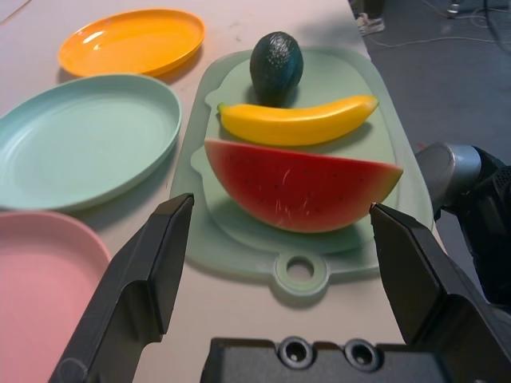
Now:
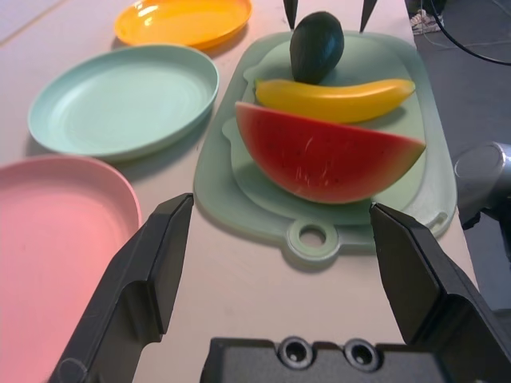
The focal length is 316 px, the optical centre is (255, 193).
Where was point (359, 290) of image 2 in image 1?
[355, 320]
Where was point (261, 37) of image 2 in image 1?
[218, 58]
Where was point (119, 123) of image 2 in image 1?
[77, 165]
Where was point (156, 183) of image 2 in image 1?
[126, 228]
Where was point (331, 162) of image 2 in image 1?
[311, 193]
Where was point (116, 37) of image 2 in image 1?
[61, 68]
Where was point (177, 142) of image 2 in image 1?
[144, 180]
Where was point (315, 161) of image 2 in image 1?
[295, 193]
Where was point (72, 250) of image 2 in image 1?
[39, 320]
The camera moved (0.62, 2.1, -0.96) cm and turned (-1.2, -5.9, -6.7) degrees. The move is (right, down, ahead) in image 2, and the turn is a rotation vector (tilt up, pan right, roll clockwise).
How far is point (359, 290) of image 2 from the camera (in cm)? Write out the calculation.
Match in image 1: (355, 320)
Lens distortion: small
Corrected for the turn = (355, 320) rotated by (1.2, 5.9, 6.7) degrees = (375, 330)
Shift in y = 330 - 290 = 40 px
Pixels from centre = 330 - 193 = 137 px
Depth = (focal length * move down - pixels from centre * move ahead) / shift = (316 * 2.1 - 137 * (-0.96)) / 40 = (663.6 - (-131.52)) / 40 = 795.12 / 40 = 19.9 cm
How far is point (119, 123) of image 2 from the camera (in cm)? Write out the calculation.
Match in image 1: (77, 165)
Lens distortion: small
Corrected for the turn = (77, 165) rotated by (1.2, 5.9, 6.7) degrees = (122, 142)
Shift in y = 142 - 123 = 19 px
Pixels from centre = 142 - 193 = -51 px
Depth = (focal length * move down - pixels from centre * move ahead) / shift = (316 * 2.1 - (-51) * (-0.96)) / 19 = (663.6 - 48.96) / 19 = 614.64 / 19 = 32.3 cm
